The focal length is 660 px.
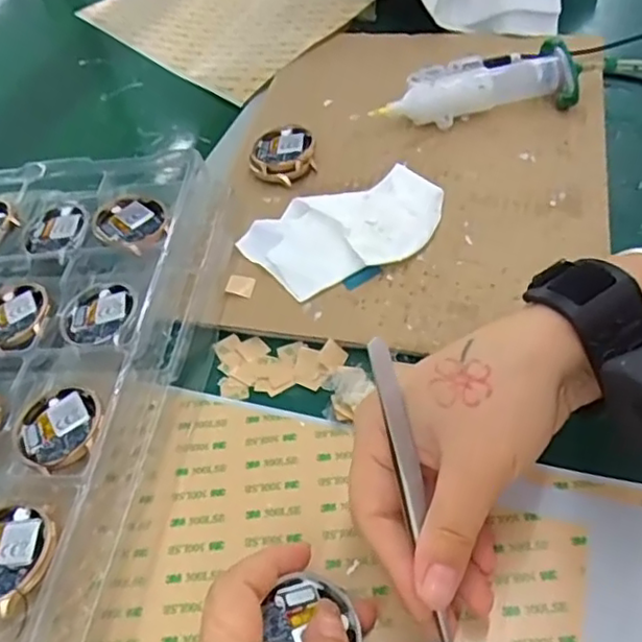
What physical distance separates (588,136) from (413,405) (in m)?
0.292

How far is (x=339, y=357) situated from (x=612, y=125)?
27.4 centimetres

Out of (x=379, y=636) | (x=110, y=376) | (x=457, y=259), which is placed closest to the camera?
(x=379, y=636)

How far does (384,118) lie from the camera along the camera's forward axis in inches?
18.37

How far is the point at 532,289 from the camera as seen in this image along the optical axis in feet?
0.917

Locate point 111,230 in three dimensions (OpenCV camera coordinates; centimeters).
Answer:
(-12.7, -5.5, 39.9)

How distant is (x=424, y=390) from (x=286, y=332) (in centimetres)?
13.0

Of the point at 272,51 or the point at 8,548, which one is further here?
the point at 272,51

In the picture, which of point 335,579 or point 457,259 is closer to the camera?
point 335,579

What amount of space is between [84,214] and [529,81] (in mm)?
315

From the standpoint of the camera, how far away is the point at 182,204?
0.412m

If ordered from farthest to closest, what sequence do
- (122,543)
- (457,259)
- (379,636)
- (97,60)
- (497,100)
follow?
(97,60) → (497,100) → (457,259) → (122,543) → (379,636)

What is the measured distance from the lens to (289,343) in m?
0.375

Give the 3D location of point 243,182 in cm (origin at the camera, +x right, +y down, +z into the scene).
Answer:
(-5.3, -9.5, 45.0)

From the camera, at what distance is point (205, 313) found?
1.247 feet

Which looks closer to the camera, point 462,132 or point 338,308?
point 338,308

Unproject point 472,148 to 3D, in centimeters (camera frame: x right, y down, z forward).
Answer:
(10.4, -11.9, 45.5)

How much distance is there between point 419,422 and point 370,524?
44 mm

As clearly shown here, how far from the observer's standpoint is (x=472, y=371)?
0.837 ft

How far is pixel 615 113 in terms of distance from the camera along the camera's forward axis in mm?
480

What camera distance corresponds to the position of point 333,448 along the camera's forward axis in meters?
0.329

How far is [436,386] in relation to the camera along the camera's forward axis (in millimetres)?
258

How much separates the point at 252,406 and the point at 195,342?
5.7cm
